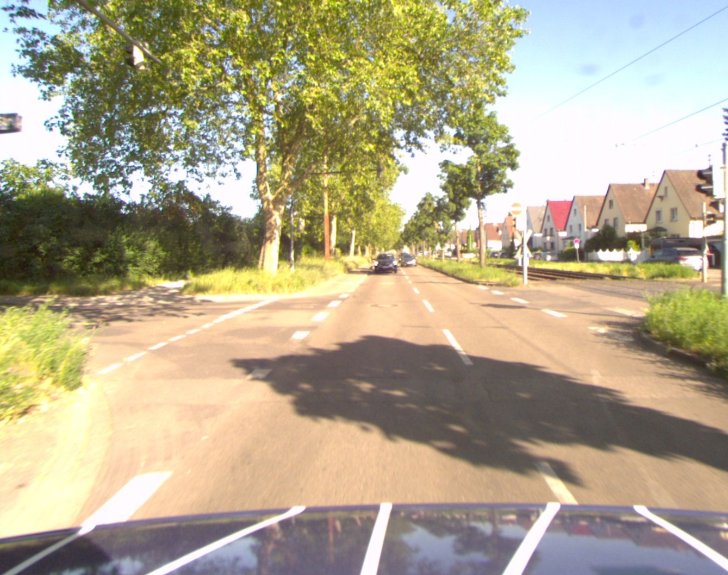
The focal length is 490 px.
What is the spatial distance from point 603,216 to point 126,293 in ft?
222

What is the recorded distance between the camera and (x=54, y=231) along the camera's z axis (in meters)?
17.6

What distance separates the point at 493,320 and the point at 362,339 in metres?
3.92

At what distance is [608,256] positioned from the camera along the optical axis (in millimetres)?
54661

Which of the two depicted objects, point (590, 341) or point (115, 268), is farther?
point (115, 268)

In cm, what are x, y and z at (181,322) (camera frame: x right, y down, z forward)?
(-415, 78, 1165)

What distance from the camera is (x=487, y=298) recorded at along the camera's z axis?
17.2m

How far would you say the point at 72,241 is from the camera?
18.0 metres

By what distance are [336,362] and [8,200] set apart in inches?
640

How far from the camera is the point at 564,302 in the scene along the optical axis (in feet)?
50.6

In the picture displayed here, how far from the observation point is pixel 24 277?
1771 cm

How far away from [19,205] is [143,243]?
4368 mm

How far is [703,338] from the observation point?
6596 millimetres

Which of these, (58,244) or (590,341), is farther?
(58,244)

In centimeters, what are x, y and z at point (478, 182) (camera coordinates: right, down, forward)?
(675, -613, 2837)

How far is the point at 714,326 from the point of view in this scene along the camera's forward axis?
283 inches

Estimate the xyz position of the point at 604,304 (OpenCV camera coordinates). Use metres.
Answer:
(7.25, 0.48, 14.58)

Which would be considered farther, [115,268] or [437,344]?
[115,268]

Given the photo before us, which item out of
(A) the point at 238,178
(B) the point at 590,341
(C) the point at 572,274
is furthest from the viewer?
(C) the point at 572,274

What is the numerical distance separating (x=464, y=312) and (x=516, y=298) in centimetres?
412

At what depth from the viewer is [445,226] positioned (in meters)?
47.4

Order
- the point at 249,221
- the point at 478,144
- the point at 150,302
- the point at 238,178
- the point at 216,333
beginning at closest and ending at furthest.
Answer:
the point at 216,333
the point at 150,302
the point at 238,178
the point at 478,144
the point at 249,221

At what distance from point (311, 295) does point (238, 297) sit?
9.17 feet
